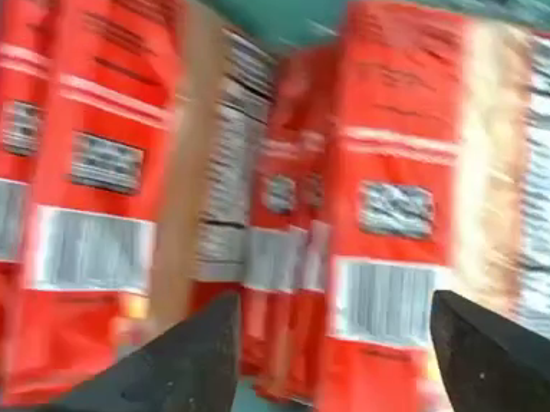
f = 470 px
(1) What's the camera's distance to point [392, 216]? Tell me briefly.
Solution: The camera sees point [392, 216] at a depth of 0.167 m.
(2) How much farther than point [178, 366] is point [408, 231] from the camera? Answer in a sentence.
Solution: The front-to-back separation from point [178, 366] back to point [408, 231] is 0.099 m.
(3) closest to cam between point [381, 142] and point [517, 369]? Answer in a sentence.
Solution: Of point [381, 142] and point [517, 369], the camera is closer to point [517, 369].
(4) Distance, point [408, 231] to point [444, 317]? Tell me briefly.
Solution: The estimated distance from point [444, 317] to point [408, 231] is 0.073 m.
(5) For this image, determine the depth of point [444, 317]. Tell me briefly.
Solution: Point [444, 317] appears at a camera distance of 0.096 m.
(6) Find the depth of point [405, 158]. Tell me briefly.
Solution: By my estimate, point [405, 158] is 0.170 m from the camera.
